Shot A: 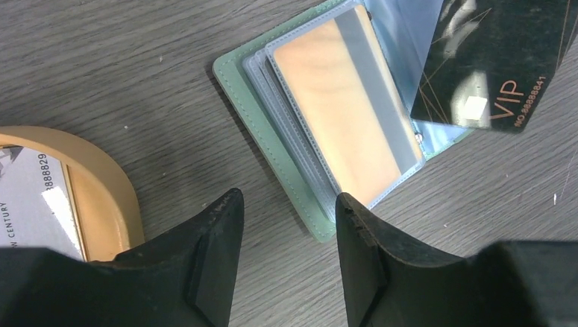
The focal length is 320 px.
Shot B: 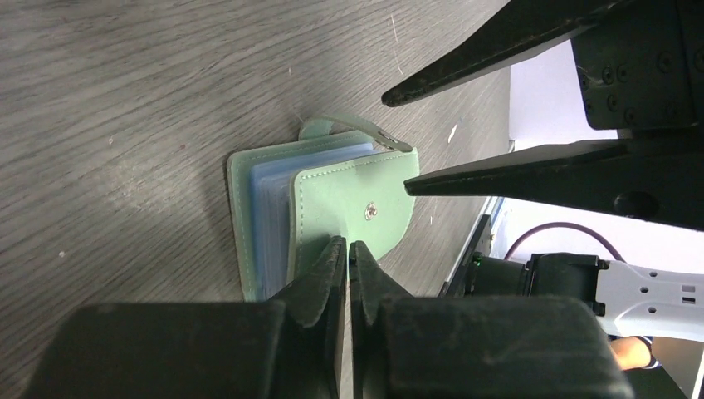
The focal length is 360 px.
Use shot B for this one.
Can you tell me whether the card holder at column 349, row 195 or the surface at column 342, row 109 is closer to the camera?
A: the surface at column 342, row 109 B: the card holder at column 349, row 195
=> B
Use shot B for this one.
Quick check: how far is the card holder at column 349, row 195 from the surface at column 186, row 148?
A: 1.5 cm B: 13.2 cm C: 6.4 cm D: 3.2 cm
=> C
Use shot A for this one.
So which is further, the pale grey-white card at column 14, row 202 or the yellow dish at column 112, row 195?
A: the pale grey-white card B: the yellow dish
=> A
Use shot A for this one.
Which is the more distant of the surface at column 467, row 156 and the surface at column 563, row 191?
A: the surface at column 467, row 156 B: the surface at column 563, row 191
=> B
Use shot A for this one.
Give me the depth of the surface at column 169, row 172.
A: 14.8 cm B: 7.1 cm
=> A
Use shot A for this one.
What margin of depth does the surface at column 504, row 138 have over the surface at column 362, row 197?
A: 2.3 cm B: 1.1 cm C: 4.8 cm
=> C
